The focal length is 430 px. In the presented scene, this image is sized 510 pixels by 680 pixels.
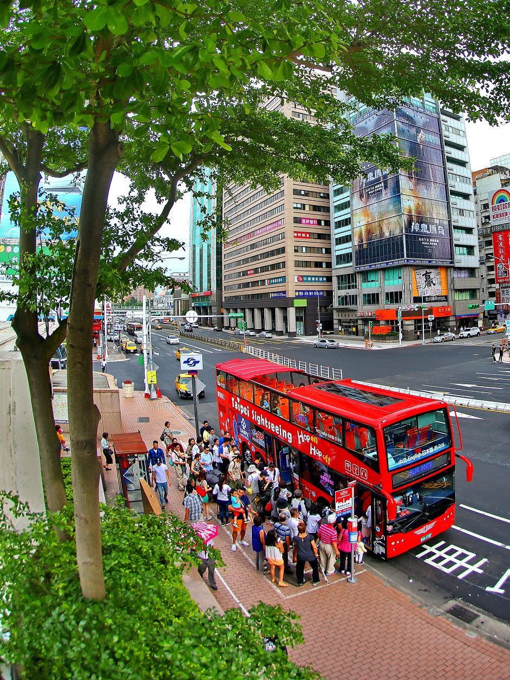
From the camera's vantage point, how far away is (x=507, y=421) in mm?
17953

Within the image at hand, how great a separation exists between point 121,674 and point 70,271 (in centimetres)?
395

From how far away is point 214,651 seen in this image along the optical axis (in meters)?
3.12

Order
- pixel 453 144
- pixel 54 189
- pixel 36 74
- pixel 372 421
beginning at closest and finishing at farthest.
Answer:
1. pixel 36 74
2. pixel 372 421
3. pixel 54 189
4. pixel 453 144

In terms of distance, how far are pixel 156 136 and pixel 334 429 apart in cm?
725

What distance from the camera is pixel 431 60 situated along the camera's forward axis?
7.27 meters

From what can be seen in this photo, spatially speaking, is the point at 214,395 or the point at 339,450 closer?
the point at 339,450

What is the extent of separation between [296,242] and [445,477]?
68.8m

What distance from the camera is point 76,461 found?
3.49m

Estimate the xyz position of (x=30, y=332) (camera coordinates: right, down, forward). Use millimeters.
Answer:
(-2708, -91, 5129)

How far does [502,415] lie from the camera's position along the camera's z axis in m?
18.8

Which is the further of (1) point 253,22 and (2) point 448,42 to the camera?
(2) point 448,42

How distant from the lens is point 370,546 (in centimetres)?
913

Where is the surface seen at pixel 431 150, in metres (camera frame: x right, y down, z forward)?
(26.15, -28.11, 63.22)

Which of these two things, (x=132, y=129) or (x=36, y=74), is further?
(x=132, y=129)

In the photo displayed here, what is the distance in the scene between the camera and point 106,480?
44.7ft

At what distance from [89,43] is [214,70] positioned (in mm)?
959

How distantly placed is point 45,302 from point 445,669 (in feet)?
23.9

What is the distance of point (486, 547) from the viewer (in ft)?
29.7

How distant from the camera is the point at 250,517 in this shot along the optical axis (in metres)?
10.6

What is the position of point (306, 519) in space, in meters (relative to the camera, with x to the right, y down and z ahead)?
(1.03, 3.63, 8.61)

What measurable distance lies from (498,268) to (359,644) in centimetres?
4745

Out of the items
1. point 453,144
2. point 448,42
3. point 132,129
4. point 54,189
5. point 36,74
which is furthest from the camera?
point 453,144
